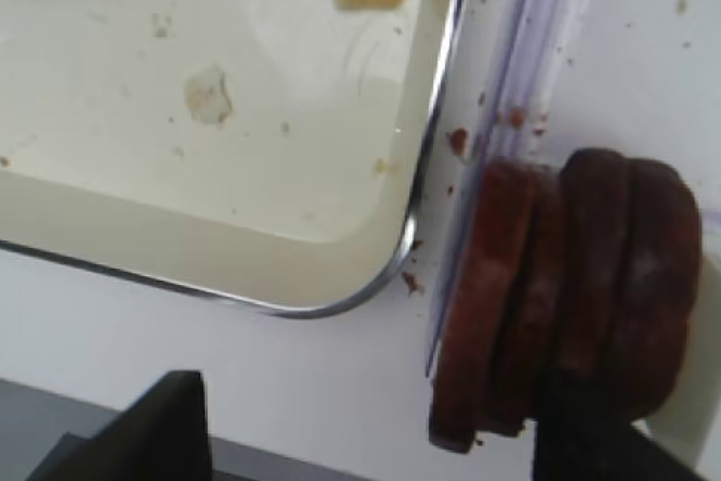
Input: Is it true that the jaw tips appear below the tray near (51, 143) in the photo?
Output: yes
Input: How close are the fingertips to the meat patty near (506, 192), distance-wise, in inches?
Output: ~1.9 in
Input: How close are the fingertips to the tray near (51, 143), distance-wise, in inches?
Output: ~5.1 in
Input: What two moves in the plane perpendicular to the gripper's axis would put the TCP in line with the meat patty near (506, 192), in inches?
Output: right by 1.0 in and up by 1.3 in
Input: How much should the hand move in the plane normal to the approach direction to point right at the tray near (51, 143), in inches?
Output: left by 3.4 in and up by 0.9 in
